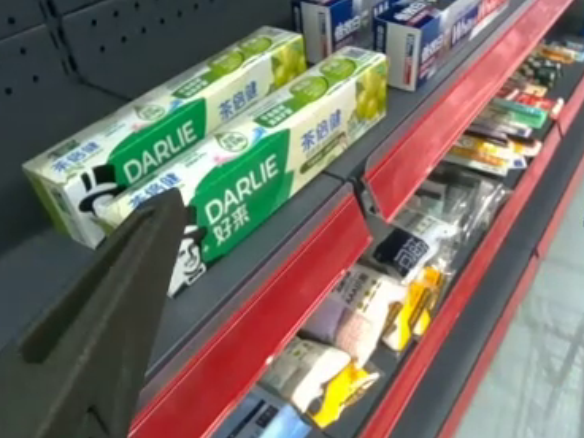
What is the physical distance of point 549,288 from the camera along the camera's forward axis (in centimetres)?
138.5

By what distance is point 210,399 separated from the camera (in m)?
0.277

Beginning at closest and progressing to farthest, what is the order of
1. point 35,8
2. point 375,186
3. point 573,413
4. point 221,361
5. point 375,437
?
point 221,361, point 375,186, point 35,8, point 375,437, point 573,413

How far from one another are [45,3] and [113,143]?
9.36 inches

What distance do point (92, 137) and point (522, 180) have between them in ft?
2.781

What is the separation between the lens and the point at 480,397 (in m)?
1.187

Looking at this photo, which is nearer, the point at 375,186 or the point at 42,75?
the point at 375,186

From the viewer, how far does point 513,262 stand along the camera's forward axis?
1.300 m

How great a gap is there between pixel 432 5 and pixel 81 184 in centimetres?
30.8

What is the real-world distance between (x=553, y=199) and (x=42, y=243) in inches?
56.07

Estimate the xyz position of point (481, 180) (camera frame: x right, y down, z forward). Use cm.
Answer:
(35.1, -7.1, 93.8)

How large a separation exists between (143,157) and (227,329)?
124mm

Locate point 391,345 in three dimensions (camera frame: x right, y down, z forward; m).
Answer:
(0.141, 0.179, 0.726)

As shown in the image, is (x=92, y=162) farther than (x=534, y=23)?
No

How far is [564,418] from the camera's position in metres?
1.135

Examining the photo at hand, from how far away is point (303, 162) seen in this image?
0.342 m

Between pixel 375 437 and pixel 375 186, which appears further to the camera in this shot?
pixel 375 437

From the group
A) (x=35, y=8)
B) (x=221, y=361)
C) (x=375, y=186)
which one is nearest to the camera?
(x=221, y=361)

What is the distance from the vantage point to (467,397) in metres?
1.089

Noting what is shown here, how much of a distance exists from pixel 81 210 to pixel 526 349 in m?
1.231

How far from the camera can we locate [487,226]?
888 mm

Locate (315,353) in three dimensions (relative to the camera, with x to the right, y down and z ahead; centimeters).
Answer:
(3.3, 17.8, 69.3)

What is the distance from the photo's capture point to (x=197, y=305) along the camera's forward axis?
29.2cm
